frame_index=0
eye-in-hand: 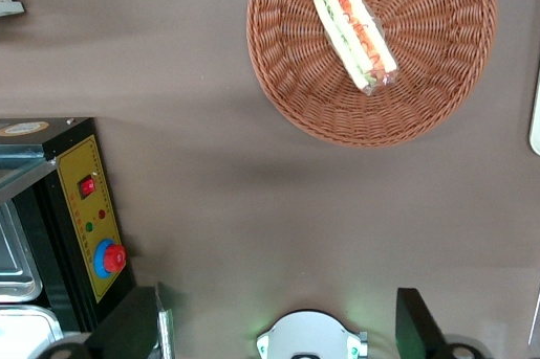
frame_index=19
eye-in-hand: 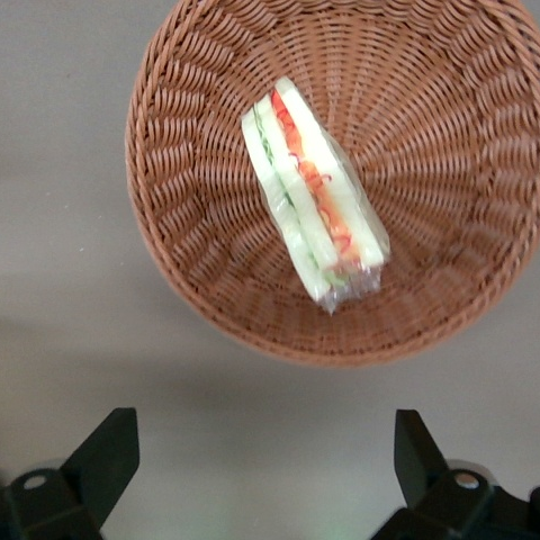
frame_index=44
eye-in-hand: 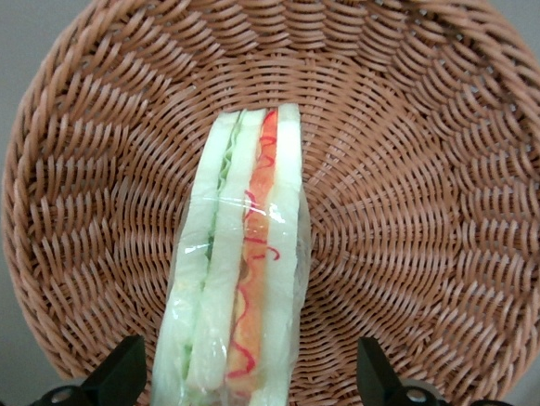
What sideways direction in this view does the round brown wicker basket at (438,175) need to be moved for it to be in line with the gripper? Left.
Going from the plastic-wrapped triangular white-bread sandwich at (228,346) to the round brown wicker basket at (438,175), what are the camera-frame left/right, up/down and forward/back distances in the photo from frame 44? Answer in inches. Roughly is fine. Right by 4 inches, up by 3 inches and forward by 3 inches.
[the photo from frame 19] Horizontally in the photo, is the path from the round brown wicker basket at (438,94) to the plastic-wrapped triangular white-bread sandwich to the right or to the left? Left.
